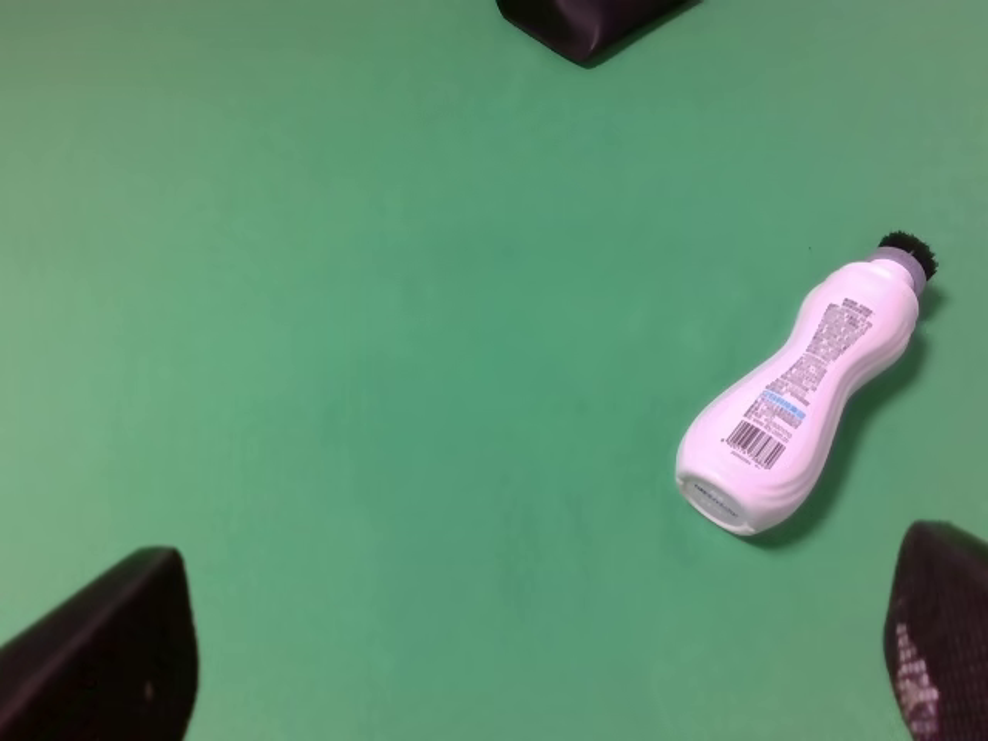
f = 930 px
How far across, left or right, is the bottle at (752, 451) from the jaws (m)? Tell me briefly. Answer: Should be 0.088 m to the right.
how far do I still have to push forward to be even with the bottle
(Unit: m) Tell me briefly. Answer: Around 0.198 m to go.
